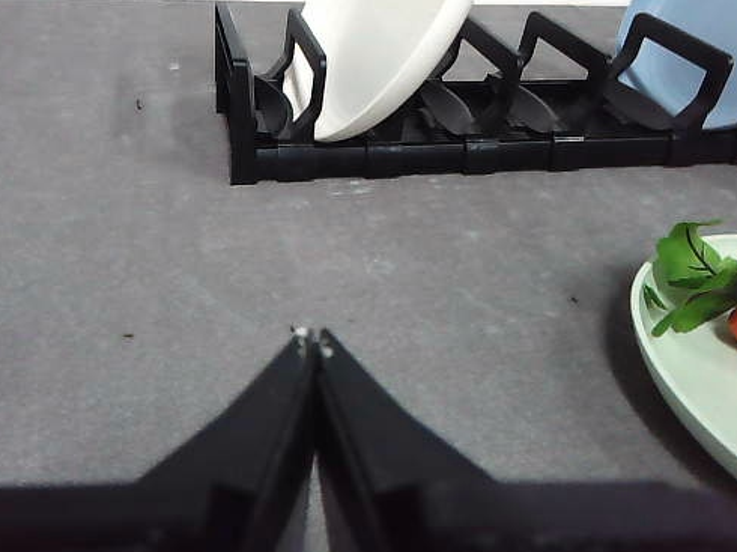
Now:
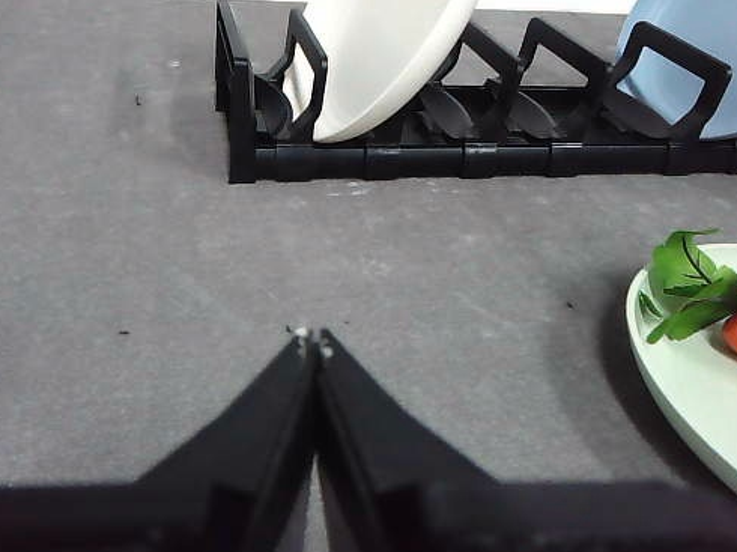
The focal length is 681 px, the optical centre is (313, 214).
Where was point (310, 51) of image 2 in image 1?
[309, 51]
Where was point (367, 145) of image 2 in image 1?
[368, 143]
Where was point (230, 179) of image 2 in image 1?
[232, 180]
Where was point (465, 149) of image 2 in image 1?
[466, 145]
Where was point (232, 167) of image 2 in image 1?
[233, 168]
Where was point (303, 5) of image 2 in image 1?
[300, 4]
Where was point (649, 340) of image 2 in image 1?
[654, 333]
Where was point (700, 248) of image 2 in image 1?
[704, 240]
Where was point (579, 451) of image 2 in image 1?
[585, 446]
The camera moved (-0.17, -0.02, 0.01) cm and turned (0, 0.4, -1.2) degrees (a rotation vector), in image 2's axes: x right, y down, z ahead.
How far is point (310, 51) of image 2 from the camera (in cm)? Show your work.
Match in image 1: (309, 51)
Lens distortion: small
Without the rotation = (309, 51) rotated by (0, -0.4, 1.2) degrees = (308, 51)
Disparity in x = 308 - 310 = -2 px, too small to triangulate
Estimated depth ≈ 42.2 cm
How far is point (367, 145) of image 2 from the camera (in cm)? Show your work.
Match in image 1: (368, 143)
Lens distortion: small
Without the rotation = (368, 143) rotated by (0, -0.4, 1.2) degrees = (365, 144)
Disparity in x = 365 - 367 = -2 px, too small to triangulate
Estimated depth ≈ 43.5 cm
